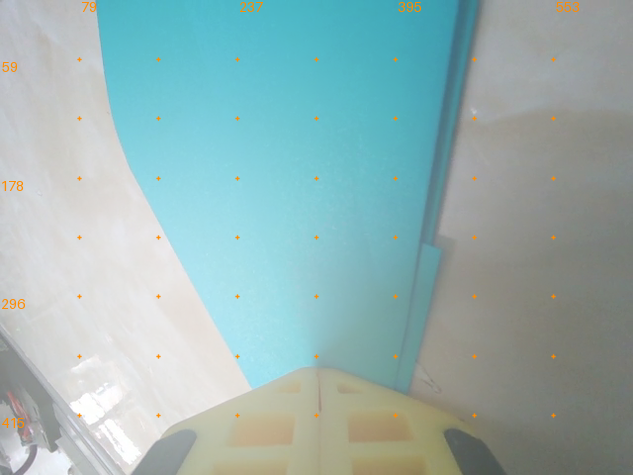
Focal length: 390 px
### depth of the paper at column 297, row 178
2.9 in.

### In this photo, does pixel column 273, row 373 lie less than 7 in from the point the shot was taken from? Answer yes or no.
Yes.

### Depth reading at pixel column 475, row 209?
2.3 in.

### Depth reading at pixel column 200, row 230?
4.0 in.

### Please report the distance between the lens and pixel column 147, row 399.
6.8 in.

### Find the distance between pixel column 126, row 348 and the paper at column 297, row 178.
5.4 in.

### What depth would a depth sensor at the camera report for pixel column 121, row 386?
7.4 in.

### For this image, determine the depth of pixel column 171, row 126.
3.7 in.

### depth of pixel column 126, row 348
6.7 in.

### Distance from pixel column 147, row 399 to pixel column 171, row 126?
5.2 in.

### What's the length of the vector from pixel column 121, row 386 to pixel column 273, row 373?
5.1 in.

